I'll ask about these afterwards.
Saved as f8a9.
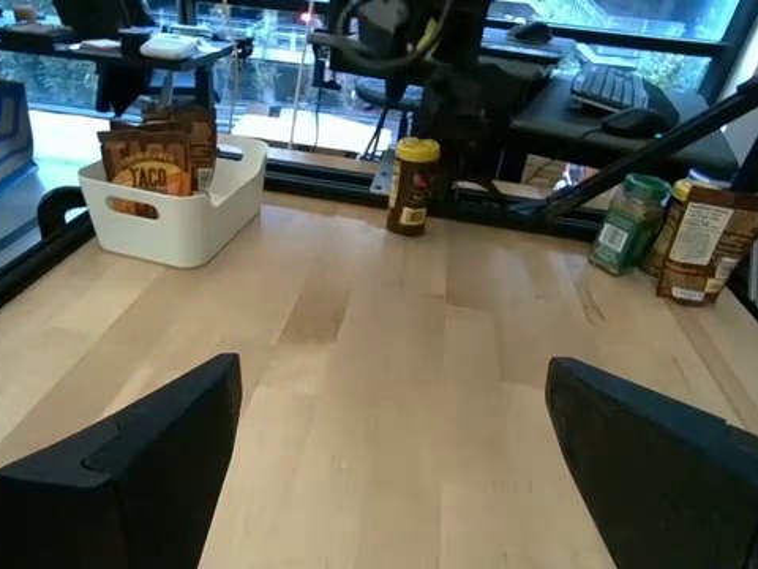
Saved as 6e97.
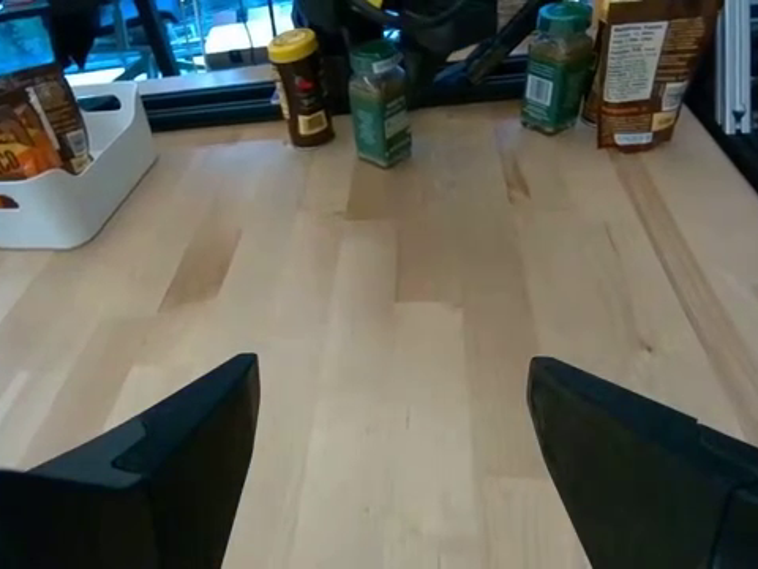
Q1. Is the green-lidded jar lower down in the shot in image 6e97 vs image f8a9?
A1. no

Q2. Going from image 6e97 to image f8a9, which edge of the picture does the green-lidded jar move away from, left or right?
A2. left

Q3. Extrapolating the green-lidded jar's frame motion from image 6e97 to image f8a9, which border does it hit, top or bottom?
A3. bottom

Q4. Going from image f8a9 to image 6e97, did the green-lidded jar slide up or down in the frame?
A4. up

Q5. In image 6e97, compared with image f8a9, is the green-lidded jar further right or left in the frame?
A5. left

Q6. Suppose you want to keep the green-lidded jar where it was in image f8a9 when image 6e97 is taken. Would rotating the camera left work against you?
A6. no

